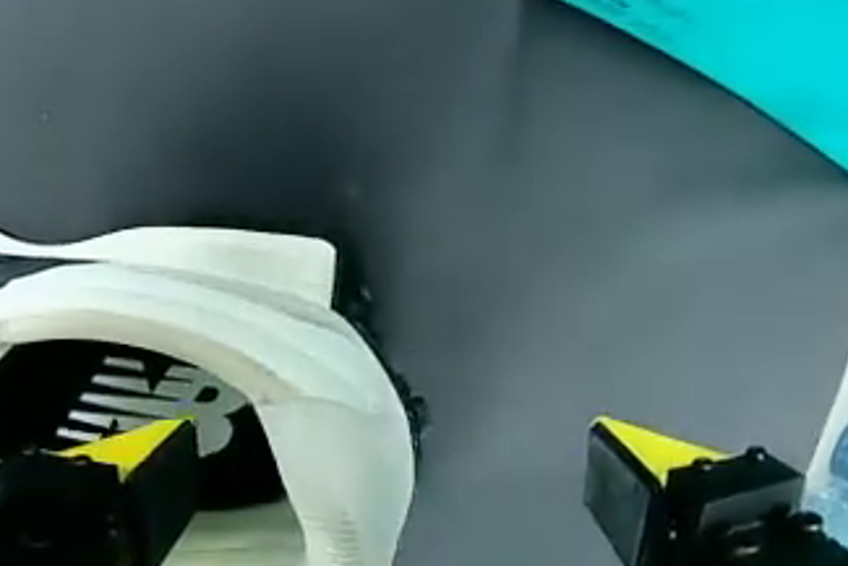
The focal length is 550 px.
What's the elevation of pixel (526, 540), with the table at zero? It's 0.0 in up.
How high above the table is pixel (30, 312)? Its height is 3.2 in.
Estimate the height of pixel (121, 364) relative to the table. Its height is 1.4 in.
